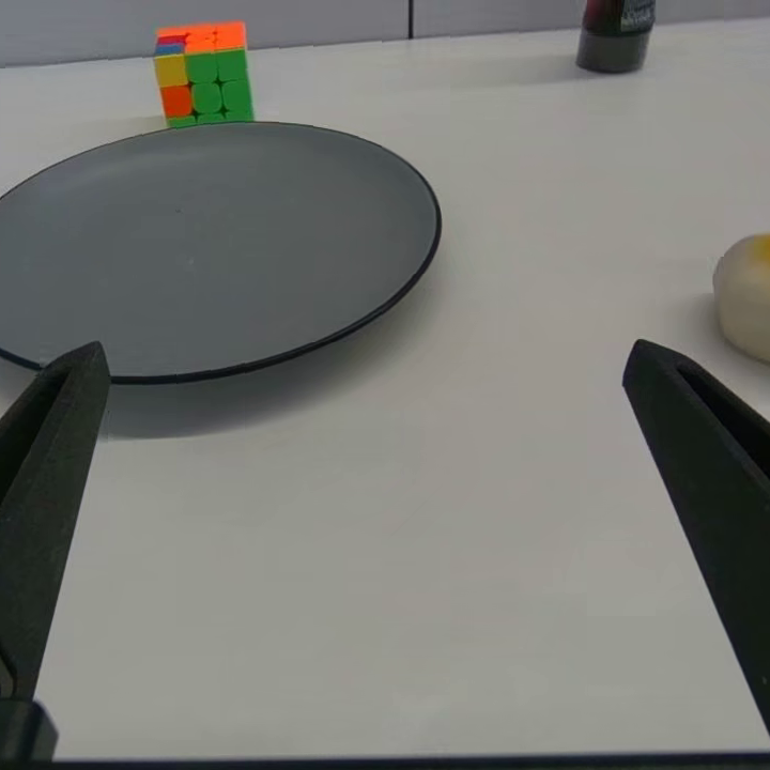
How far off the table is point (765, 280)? 1.2 inches
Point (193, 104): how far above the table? 1.0 inches
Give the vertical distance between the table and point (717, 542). 3.8 inches
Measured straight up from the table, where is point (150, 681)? 0.0 inches
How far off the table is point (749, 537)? 4.1 inches
